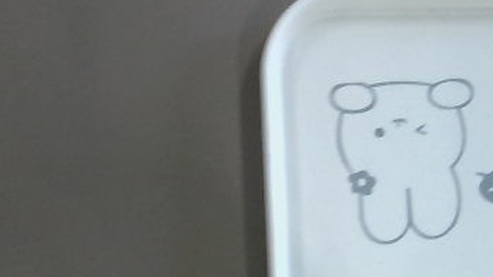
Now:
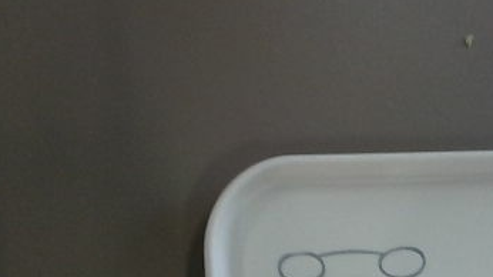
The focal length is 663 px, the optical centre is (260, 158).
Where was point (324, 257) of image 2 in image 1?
[375, 87]
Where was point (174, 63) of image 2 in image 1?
out of view
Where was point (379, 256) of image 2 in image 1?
[429, 87]
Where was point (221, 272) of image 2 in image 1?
[276, 96]
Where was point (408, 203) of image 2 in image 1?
[456, 37]
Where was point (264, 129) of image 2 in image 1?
out of view
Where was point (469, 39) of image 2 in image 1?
out of view
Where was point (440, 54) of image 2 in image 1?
out of view
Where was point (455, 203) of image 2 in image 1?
out of view
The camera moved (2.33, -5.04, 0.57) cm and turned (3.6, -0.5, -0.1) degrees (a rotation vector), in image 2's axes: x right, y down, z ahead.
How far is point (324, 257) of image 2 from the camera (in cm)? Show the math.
Same point in image 1: (375, 87)
Lens distortion: small
Corrected for the turn = (375, 87) rotated by (-3.6, 0.5, 0.1) degrees = (380, 129)
Shift in y = 129 - 257 = -128 px
Pixels from centre = 129 - 158 = -29 px
Depth = (focal length * move down - pixels from centre * move ahead) / shift = (663 * (-5.04) - (-29) * 0.57) / (-128) = (-3341.52 - (-16.53)) / (-128) = -3324.99 / (-128) = 26.0 cm
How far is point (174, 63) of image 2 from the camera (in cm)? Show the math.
Same point in image 1: out of view, so can't triangulate
Depth by eye: about 26.2 cm
